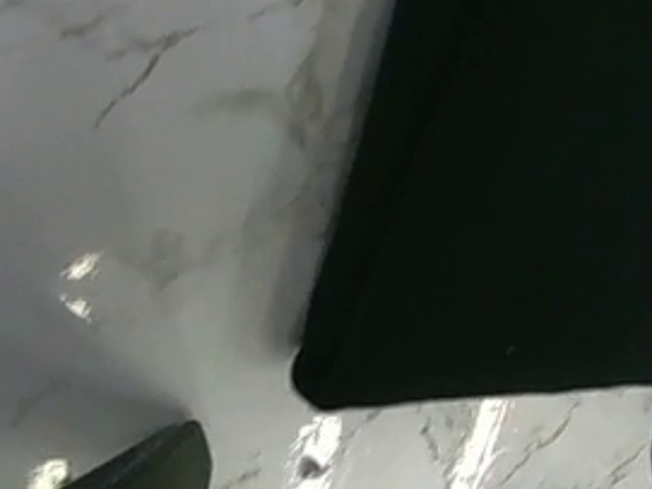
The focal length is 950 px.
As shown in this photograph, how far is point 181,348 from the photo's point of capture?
0.471 feet

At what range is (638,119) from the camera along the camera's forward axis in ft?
0.507

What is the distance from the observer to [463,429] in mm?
185

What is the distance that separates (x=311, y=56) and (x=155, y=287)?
0.128 feet

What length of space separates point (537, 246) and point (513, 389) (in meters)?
0.032

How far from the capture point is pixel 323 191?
142 mm

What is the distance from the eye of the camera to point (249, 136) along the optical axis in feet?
0.434

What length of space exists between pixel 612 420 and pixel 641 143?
8.0 cm

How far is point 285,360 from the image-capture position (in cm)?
15.4

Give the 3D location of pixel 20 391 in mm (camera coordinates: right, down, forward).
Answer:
(-42, 21, 134)

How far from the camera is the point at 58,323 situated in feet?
0.433

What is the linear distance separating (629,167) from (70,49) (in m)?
0.092

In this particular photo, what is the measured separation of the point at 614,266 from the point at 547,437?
0.051 m

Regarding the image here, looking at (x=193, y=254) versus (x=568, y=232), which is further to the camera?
(x=568, y=232)

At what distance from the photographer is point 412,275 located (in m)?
0.150

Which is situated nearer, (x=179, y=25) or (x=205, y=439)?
(x=179, y=25)

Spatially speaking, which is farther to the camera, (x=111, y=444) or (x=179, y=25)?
(x=111, y=444)

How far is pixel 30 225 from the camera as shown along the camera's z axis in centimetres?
12.4

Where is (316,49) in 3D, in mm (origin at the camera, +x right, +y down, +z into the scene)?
(-1, -26, 131)

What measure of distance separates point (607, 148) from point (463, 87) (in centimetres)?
3.1

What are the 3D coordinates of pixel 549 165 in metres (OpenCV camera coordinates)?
(0.036, -0.013, 0.151)
